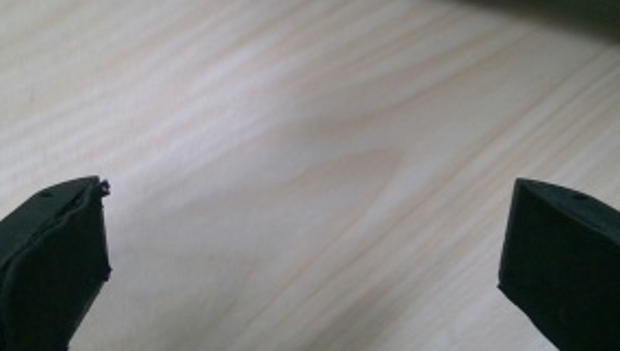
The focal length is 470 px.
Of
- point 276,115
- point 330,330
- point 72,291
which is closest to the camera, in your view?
point 72,291

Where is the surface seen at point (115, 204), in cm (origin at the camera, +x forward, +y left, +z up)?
(13.5, 5.8, -0.9)

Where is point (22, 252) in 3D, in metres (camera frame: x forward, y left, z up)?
(0.064, 0.041, -0.011)

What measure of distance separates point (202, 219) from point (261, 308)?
1.21 inches

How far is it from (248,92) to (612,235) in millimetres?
110

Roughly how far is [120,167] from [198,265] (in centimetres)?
3.9

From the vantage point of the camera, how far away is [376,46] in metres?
0.168

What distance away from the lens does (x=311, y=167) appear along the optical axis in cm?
14.7

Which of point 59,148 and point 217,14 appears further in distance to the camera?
point 217,14

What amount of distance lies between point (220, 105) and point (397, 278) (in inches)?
3.02

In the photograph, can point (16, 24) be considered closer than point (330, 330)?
No

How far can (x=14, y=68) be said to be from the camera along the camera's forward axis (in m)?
0.148

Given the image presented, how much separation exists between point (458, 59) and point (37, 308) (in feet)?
0.497

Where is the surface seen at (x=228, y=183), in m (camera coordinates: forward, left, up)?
(0.142, 0.025, -0.002)

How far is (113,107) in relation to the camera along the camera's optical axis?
0.147m

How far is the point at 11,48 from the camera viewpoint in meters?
0.151

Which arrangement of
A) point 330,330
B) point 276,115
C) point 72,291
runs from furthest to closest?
1. point 276,115
2. point 330,330
3. point 72,291

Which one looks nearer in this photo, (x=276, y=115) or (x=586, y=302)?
(x=586, y=302)

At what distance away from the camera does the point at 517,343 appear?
0.441 ft

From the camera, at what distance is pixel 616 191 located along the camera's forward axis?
157 millimetres

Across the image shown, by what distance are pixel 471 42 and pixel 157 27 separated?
0.366ft

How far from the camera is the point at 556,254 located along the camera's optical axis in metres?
0.084

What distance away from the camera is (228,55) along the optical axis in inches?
6.28
